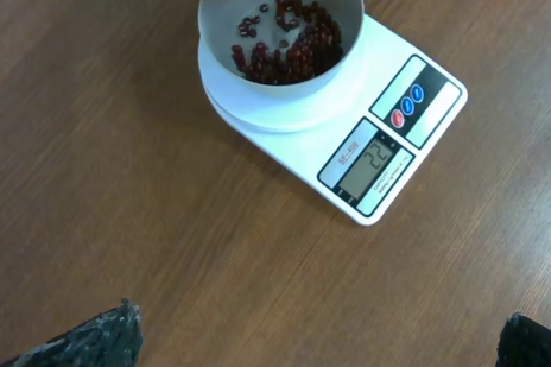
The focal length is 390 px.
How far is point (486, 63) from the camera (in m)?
0.358
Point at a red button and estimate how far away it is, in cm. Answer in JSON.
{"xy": [398, 118], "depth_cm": 32.9}
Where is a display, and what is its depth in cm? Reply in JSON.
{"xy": [366, 170], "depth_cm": 32.1}
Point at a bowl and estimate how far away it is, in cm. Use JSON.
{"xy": [226, 6], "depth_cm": 30.4}
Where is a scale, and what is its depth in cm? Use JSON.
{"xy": [350, 135], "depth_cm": 32.4}
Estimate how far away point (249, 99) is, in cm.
31.3
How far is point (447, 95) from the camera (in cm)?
33.4
